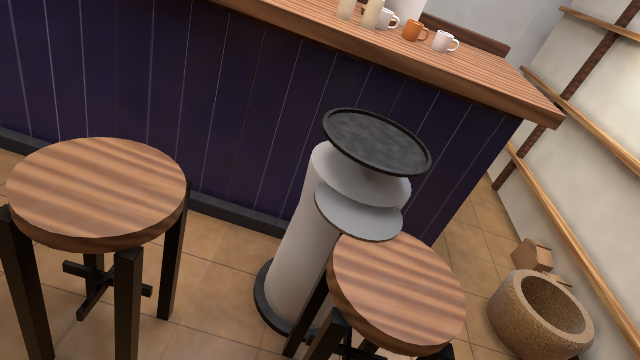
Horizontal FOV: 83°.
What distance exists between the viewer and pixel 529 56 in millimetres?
3338

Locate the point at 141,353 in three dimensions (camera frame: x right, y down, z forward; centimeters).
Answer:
(-60.9, 59.2, 123.3)

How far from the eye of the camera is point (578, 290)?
1922 millimetres

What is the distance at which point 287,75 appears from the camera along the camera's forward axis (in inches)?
56.26

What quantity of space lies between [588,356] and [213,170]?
6.628 ft

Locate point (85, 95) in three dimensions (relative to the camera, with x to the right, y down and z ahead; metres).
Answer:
(-1.030, -0.371, 1.587)

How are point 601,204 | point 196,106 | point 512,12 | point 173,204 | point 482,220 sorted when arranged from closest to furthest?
point 173,204 → point 196,106 → point 601,204 → point 482,220 → point 512,12

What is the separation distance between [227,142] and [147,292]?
30.09 inches

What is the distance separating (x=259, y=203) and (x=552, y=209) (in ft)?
5.912

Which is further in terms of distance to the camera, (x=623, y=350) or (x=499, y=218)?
(x=499, y=218)

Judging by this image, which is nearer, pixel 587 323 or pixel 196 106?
pixel 196 106

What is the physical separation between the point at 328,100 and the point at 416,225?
2.504 ft

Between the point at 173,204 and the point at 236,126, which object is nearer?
the point at 173,204

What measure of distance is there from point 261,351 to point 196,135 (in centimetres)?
95.3

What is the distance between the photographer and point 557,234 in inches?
86.26

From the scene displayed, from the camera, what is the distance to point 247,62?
141.9 cm

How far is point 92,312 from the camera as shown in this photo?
1.286 meters

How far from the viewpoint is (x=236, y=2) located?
1.208 metres

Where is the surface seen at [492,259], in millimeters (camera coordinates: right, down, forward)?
(1097, 506, 2298)

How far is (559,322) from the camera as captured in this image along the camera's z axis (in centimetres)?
187.1

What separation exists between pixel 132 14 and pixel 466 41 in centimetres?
155.6

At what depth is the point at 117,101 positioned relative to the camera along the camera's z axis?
1.585 m

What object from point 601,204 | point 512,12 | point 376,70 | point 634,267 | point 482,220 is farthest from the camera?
point 512,12
